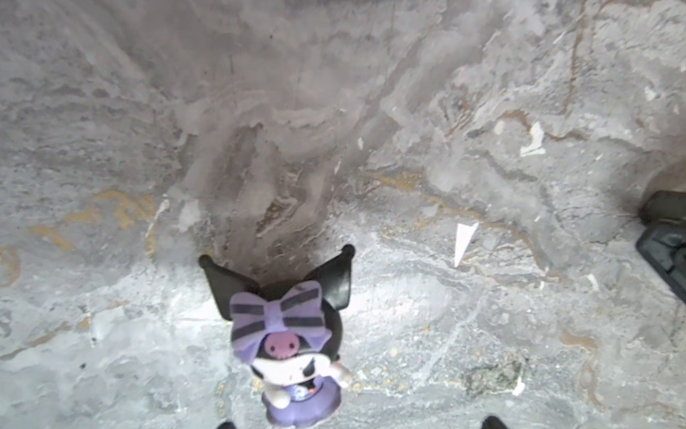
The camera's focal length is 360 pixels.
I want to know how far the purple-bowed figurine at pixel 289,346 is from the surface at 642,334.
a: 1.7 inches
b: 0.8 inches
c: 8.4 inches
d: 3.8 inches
c
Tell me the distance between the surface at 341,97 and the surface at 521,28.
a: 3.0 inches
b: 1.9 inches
a
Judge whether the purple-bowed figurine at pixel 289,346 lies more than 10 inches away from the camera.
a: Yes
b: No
b
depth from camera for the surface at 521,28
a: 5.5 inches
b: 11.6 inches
a
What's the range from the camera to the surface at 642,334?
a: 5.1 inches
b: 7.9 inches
b
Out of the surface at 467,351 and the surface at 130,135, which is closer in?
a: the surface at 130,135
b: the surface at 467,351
a
